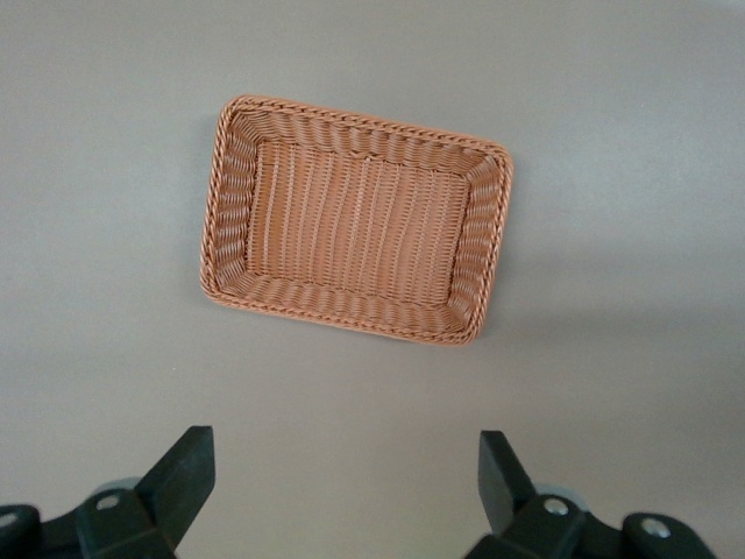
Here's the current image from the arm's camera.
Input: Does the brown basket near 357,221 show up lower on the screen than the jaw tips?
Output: no
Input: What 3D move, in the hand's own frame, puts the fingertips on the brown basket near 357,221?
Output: left by 14 millimetres, up by 106 millimetres and forward by 429 millimetres
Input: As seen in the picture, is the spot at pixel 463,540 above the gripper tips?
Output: no
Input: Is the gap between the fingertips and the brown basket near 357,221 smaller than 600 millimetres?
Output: yes
